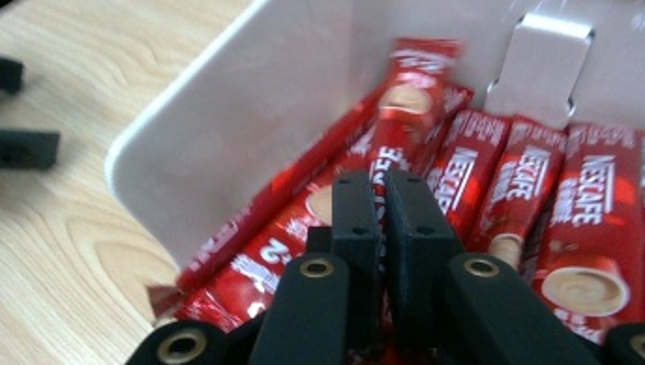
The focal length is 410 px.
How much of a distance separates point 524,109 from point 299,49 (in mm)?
98

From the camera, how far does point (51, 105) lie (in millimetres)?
289

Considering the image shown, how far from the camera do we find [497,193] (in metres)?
0.13

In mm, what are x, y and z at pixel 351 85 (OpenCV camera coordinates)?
(12, -39, 163)

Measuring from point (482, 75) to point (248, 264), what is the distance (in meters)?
0.12

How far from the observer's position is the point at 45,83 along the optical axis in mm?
304

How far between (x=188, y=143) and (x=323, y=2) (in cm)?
6.3

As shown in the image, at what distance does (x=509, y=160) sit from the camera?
5.58 inches

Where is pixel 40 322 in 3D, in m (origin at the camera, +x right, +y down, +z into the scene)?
(-0.134, 0.067, 0.195)

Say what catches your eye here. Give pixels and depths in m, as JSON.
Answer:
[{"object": "white box", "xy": [220, 122], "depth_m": 0.113}]

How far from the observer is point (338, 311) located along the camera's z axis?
0.06m

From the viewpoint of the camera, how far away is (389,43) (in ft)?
0.56

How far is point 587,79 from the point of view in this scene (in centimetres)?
14.7

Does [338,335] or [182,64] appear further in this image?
[182,64]

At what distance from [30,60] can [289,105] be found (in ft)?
0.96

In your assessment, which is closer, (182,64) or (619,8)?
(619,8)

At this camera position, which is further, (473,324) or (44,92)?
(44,92)

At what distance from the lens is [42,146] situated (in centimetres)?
24.0
